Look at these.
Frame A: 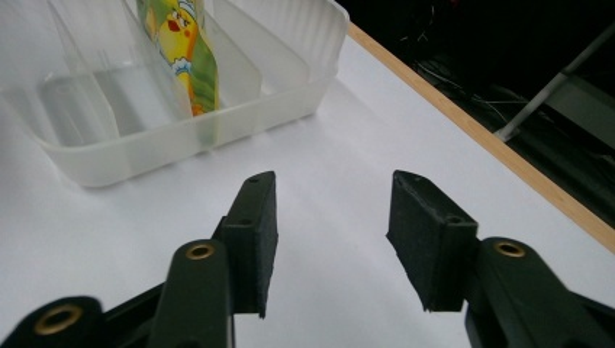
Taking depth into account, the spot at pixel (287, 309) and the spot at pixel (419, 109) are 27.4 cm apart.
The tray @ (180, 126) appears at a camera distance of 20.7 cm.
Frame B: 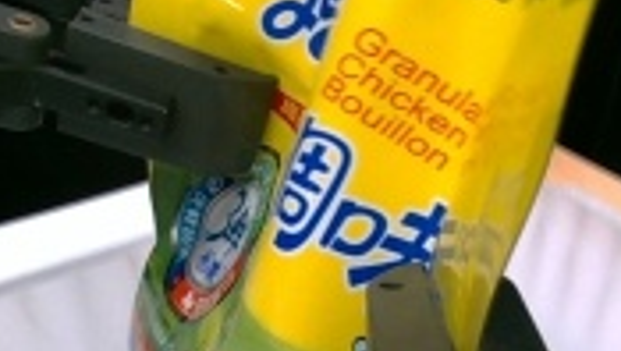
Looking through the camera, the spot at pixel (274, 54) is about 15.1 cm away.
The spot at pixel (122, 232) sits 38.1 cm from the camera.
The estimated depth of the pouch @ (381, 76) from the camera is 10.1 cm.
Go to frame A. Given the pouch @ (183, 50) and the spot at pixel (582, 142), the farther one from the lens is the spot at pixel (582, 142).
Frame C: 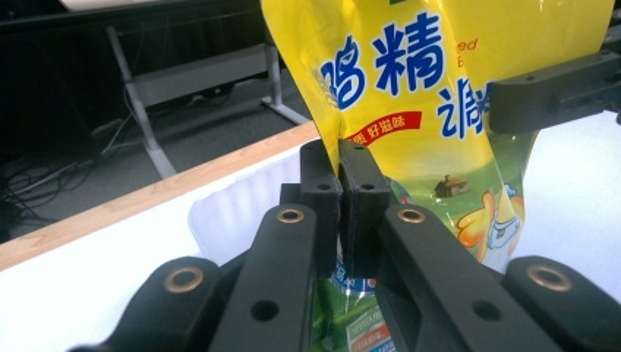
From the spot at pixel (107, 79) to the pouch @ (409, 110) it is 188.6 cm.
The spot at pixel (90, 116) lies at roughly 168.9 cm from the camera.
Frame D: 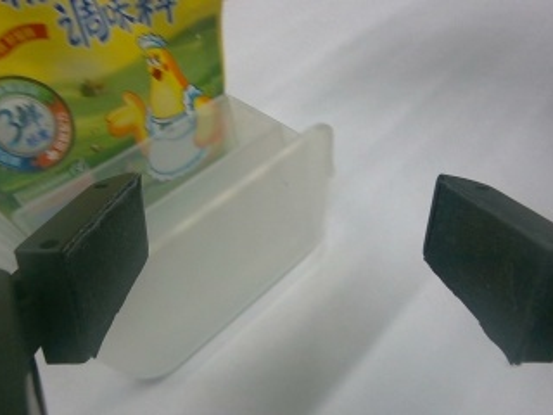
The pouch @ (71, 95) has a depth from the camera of 16.6 cm.
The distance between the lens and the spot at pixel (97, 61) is 16.6 cm.
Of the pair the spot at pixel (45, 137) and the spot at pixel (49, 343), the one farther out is the spot at pixel (45, 137).
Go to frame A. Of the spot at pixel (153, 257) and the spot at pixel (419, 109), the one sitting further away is the spot at pixel (419, 109).
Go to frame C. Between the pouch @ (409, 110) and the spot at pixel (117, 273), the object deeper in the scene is the spot at pixel (117, 273).
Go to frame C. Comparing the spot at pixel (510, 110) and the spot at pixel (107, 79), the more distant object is the spot at pixel (107, 79).
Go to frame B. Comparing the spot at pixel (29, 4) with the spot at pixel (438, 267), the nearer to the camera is the spot at pixel (438, 267).
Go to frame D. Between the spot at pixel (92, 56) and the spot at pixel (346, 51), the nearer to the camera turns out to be the spot at pixel (92, 56).
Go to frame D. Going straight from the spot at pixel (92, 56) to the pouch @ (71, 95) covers 2.0 cm.
